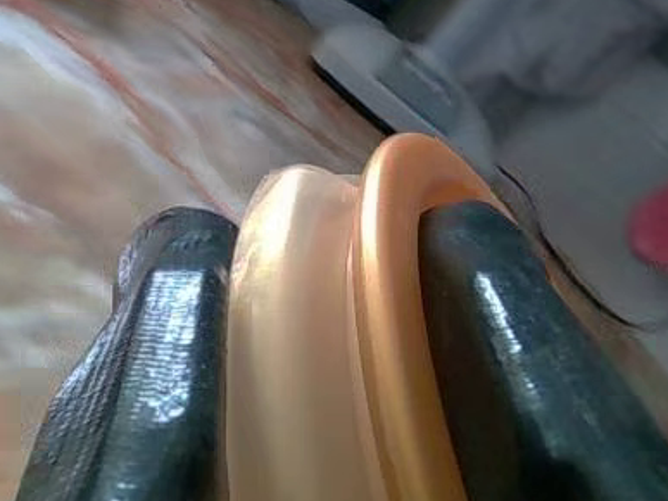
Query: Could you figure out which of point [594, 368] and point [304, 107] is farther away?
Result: point [304, 107]
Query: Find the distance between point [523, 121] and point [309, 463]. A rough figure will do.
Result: 1.01 meters
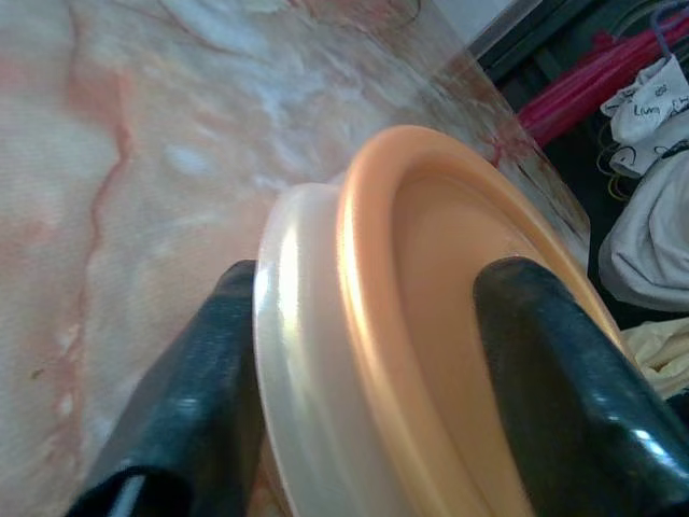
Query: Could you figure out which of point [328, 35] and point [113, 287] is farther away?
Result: point [328, 35]
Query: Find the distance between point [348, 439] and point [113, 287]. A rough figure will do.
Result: 0.08 meters
